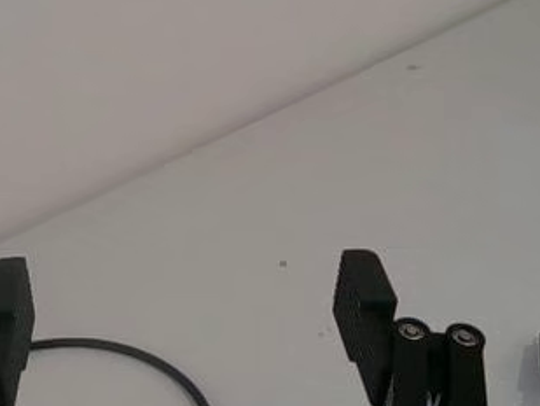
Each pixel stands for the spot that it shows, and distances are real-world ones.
Compute the norm of the vector from the point at x=530, y=132 to the point at x=313, y=49.

About 19.2 cm.

Compute the norm of the vector from the point at x=236, y=118 to the point at x=408, y=307.

About 25.3 cm.

Compute the norm of the vector from the point at x=420, y=270 to the point at x=381, y=98.

About 21.5 cm.

Which of these is closer to the viewer: the point at x=236, y=118 or the point at x=530, y=132?

The point at x=530, y=132.

Depth of the point at x=35, y=156 from the viewer?

About 46.2 cm.

